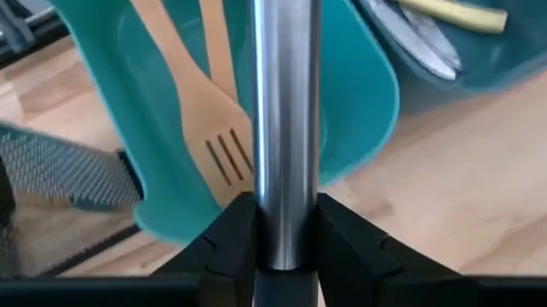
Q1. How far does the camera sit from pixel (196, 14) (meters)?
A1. roughly 0.347 meters

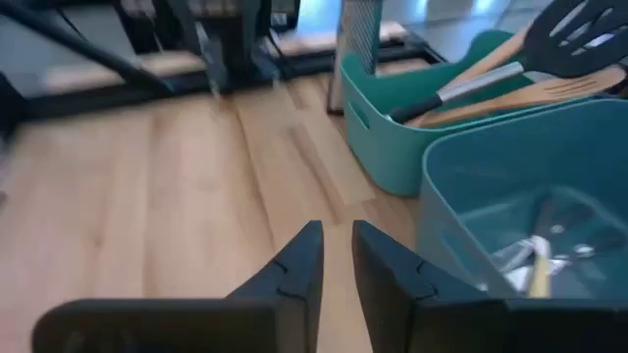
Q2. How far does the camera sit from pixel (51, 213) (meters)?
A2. roughly 0.381 meters

